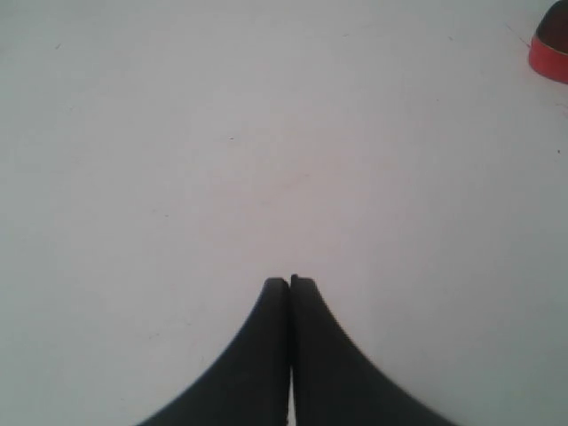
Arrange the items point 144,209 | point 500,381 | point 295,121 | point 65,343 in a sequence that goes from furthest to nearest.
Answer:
point 295,121 → point 144,209 → point 65,343 → point 500,381

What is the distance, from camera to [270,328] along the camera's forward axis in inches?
3.47

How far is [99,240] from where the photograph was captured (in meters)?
0.297

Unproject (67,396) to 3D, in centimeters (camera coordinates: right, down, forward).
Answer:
(-11.4, 10.7, 23.4)

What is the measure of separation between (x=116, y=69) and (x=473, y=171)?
0.346 metres

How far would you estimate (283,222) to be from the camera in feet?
0.968

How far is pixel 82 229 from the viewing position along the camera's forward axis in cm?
30.5

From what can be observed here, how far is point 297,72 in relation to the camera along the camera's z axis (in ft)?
1.347

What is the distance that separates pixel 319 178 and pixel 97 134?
198mm

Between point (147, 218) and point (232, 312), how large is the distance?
0.327ft

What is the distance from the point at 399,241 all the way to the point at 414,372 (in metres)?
0.079

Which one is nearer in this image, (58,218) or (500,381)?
(500,381)

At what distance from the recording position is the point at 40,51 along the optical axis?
18.67 inches

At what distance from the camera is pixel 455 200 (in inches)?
11.51

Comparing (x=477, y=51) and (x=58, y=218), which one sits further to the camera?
(x=477, y=51)

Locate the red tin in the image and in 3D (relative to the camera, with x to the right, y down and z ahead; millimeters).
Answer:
[552, 47], at (217, -117, 355)

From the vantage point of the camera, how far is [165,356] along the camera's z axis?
0.790 feet

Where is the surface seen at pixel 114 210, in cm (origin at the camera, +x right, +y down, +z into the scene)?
(-12.0, 1.2, 31.4)
